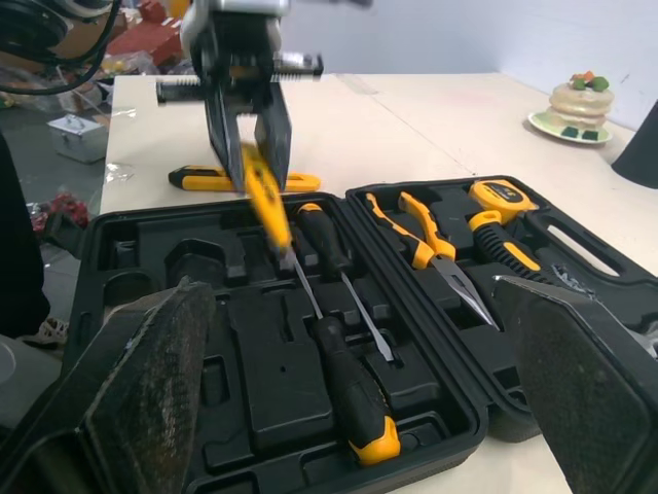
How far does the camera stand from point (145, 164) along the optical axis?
427 mm

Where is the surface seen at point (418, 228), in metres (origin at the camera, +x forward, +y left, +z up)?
(0.329, -0.074, 0.014)

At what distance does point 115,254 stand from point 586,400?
29.6cm

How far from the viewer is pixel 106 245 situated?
283 mm

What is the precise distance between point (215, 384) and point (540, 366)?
0.585 ft

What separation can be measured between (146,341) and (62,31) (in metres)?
0.373

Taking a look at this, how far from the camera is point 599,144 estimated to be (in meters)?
0.610

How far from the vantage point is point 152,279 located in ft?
0.839

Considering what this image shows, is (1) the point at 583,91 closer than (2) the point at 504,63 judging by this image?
Yes

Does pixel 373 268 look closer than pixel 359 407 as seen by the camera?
No

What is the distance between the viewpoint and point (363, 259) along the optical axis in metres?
0.288

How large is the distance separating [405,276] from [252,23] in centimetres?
18.2

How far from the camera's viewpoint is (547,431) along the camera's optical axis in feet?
0.258

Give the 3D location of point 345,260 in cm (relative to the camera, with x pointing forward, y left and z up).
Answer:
(28.7, -1.3, -1.0)

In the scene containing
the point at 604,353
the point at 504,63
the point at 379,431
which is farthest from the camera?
the point at 504,63

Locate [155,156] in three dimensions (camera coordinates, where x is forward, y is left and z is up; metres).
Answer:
(0.442, 0.187, 0.097)

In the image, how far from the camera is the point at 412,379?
8.51 inches

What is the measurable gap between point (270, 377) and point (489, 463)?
11.9cm

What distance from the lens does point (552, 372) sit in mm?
76

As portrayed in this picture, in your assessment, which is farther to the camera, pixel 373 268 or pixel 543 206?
pixel 543 206

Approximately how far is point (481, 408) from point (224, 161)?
19.8 cm

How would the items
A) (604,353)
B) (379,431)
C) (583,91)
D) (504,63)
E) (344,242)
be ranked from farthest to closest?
(504,63) > (583,91) > (344,242) > (379,431) > (604,353)

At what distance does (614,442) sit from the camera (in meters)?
0.061
